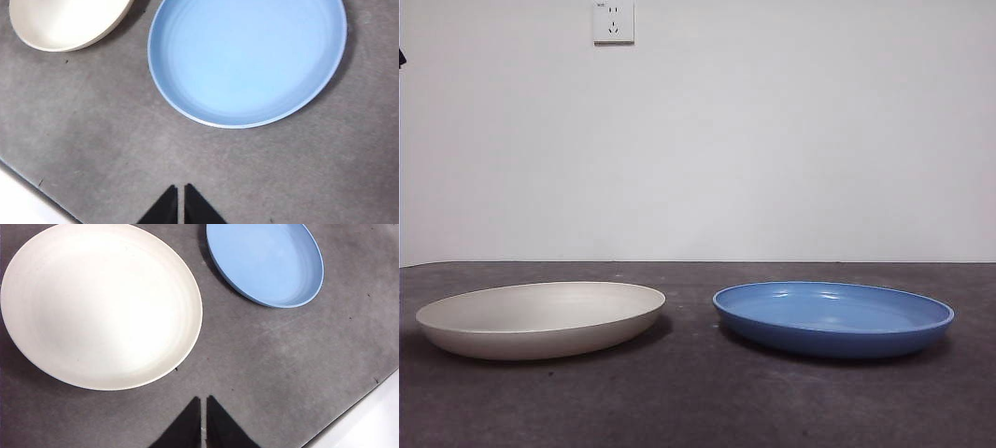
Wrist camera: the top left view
[request] Is the blue plate at (247,37) inside 10 cm of the manipulator's finger tips? Answer yes or no.
[reply] No.
